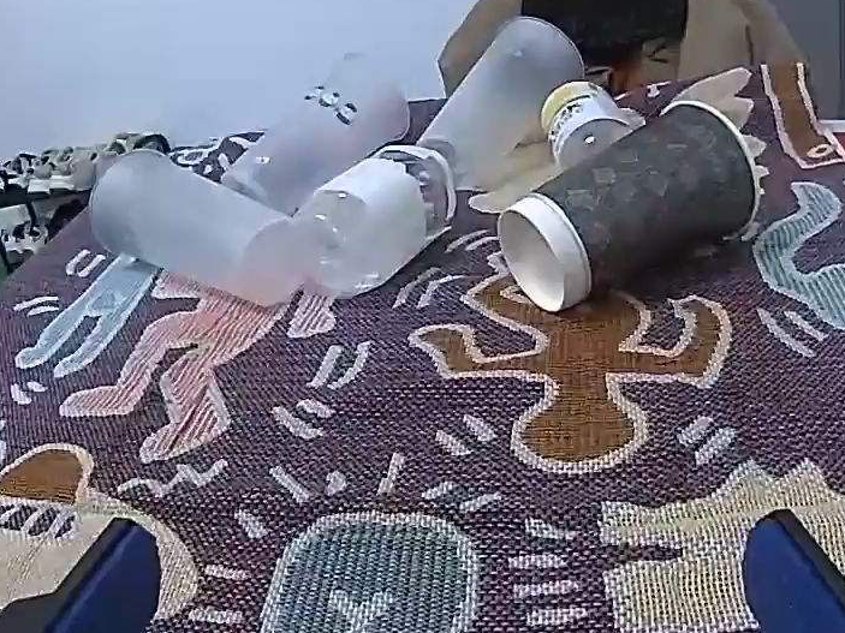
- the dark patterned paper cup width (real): 0.064 metres
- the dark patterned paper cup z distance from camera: 0.373 metres
